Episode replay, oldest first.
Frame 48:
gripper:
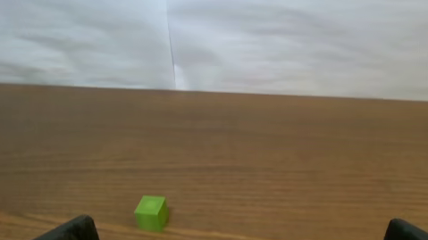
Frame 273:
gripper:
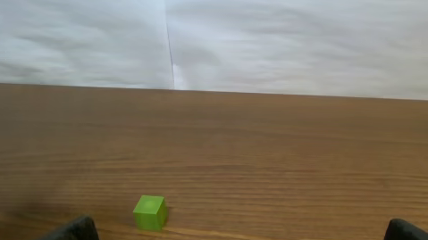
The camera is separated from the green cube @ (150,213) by 303 mm.
